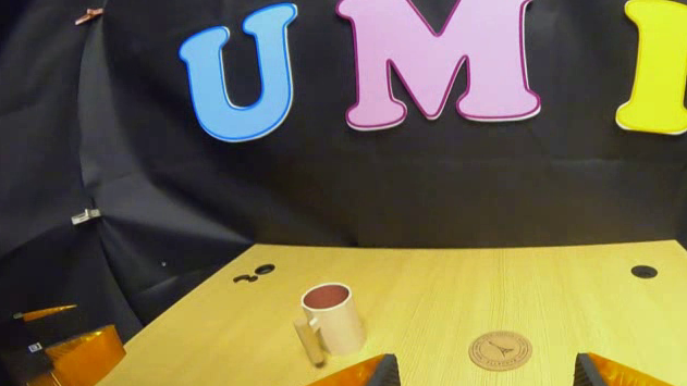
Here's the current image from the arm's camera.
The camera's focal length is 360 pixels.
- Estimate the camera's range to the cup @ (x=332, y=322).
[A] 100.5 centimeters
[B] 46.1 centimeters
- [B]
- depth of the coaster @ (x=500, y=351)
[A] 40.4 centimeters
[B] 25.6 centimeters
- [A]
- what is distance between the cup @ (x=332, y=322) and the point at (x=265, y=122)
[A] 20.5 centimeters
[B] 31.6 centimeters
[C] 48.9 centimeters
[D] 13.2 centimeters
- [C]
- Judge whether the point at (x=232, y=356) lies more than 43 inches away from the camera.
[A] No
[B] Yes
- [A]
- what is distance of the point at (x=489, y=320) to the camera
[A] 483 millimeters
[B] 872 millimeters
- [A]
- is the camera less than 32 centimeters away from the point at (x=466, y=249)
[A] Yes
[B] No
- [B]
